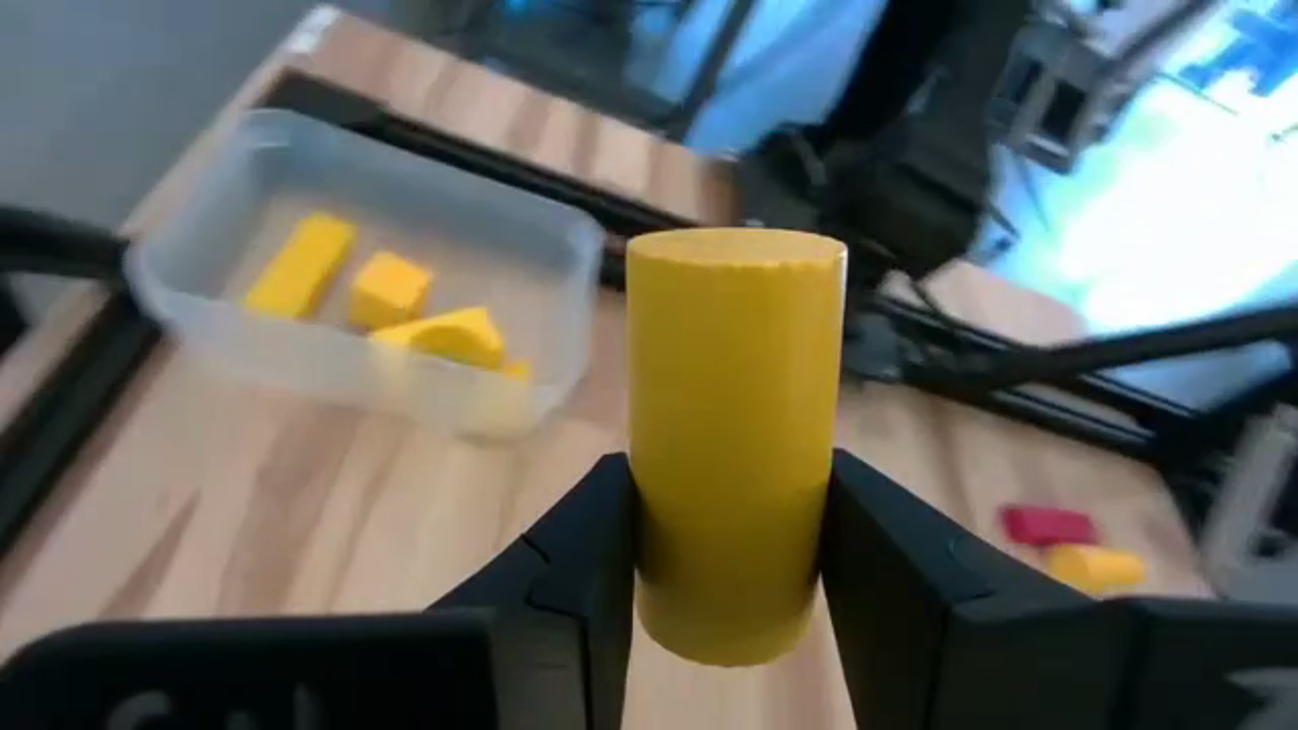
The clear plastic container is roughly 0.188 m across.
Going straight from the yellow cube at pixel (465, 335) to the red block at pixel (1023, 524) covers 0.384 m.
